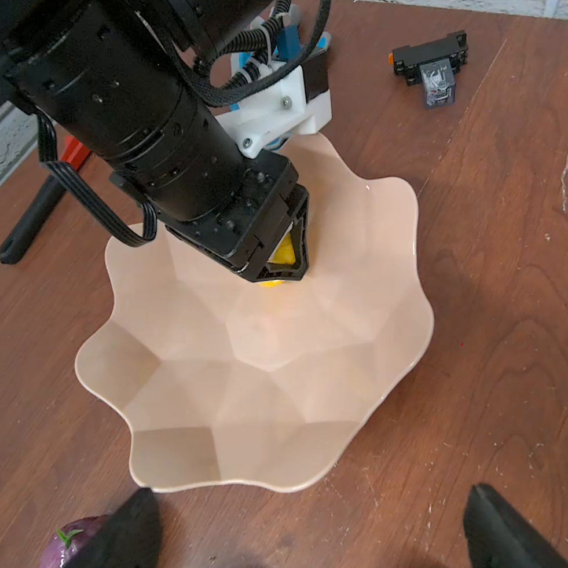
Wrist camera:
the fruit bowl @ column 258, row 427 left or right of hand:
Left
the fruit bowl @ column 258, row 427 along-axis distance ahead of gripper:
13.2 cm
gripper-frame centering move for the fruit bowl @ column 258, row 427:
Left 3.3 cm and down 11.0 cm
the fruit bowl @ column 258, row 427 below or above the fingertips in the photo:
Above
